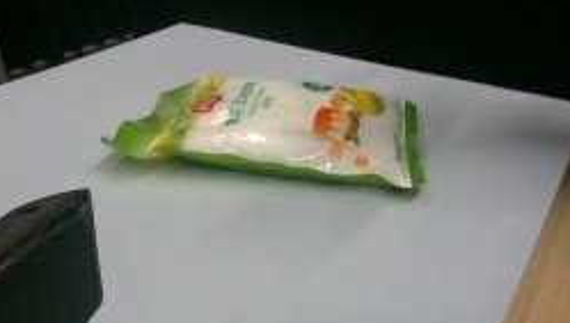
At what distance from the camera does the spot at [1, 314] appear? Round it. Tell me briefly. -> 6 cm.
What is the direct line distance between the spot at [415, 179] and the bag seen at [278, 129]? Round it. Tell me briefly. -> They're about 10 cm apart.
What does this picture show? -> A white and green plastic packet with printed food pictures lies on a pale tabletop, with a dark gripper finger at the lower left and a dark background.
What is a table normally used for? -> A table is normally used to hold things on a flat, raised surface.
Is the bag seen at [278, 129] located more distant from the camera compared to the spot at [447, 271]? -> Yes.
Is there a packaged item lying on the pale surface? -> Yes, a sealed package is lying on the pale surface.
